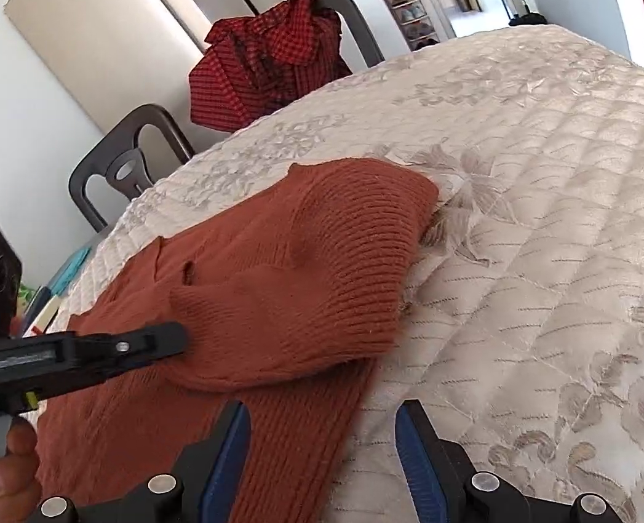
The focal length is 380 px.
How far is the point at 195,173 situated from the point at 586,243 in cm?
56.9

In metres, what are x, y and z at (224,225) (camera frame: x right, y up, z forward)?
(-0.085, 0.033, 0.325)

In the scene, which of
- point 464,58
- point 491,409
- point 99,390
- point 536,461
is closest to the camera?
point 536,461

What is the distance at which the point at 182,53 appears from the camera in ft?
3.278

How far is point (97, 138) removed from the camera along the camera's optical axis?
1.192 meters

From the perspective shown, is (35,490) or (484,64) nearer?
(35,490)

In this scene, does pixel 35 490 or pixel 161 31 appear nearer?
pixel 35 490

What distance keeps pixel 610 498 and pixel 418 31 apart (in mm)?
3266

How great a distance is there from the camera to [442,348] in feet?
0.453

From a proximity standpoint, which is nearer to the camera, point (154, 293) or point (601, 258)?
point (601, 258)

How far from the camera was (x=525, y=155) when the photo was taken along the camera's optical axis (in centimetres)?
19.5

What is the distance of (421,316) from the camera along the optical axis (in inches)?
6.07

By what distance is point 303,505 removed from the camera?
0.109 metres

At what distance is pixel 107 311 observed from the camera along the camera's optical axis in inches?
12.97

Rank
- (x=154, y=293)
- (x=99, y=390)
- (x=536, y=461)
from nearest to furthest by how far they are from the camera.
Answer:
(x=536, y=461)
(x=99, y=390)
(x=154, y=293)

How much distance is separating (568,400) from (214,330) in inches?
6.41

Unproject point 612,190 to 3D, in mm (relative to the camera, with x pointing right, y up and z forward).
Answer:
(141, 41, 144)

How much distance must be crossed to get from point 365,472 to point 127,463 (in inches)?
5.49

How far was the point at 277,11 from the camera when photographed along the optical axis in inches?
28.50

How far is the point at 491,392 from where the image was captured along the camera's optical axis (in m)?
0.114

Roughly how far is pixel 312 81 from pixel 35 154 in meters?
0.931

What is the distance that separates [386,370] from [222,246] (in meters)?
0.189

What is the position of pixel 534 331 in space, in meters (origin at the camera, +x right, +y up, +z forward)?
(0.078, -0.023, 0.122)
